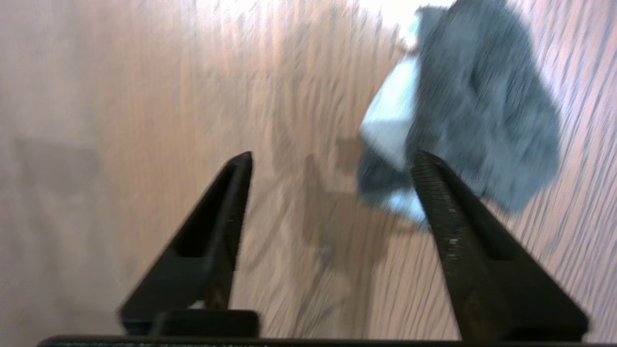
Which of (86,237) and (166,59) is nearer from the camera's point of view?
(166,59)

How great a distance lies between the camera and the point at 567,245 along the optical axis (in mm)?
231

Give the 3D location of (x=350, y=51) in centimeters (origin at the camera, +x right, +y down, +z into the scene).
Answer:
(3.4, -9.0, 23.2)

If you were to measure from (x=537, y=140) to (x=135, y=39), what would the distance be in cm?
32.0

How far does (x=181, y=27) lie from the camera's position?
0.261 m

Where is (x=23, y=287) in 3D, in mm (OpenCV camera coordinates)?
(-402, 168, 439)

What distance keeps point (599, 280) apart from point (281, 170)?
0.877ft

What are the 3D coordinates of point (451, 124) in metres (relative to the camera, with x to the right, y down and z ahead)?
(0.085, -0.027, 0.178)

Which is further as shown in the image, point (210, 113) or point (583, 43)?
point (210, 113)

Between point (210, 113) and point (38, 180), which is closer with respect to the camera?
point (210, 113)

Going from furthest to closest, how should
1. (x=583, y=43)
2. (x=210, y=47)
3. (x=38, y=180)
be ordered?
(x=38, y=180) > (x=210, y=47) > (x=583, y=43)

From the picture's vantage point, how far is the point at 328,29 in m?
0.232

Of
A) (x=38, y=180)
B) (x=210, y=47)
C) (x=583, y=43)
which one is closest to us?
(x=583, y=43)

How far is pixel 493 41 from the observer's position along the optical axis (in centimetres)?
16.7

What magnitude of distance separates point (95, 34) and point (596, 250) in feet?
1.499

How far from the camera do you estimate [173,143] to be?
0.296 meters

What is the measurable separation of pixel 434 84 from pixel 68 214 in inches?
16.39

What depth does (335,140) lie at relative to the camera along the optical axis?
0.834 feet

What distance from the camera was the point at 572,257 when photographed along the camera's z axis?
232 millimetres

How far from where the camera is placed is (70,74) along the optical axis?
0.305 m

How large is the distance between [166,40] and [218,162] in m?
0.114

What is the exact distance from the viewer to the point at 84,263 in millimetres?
385

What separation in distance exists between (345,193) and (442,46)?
134 millimetres
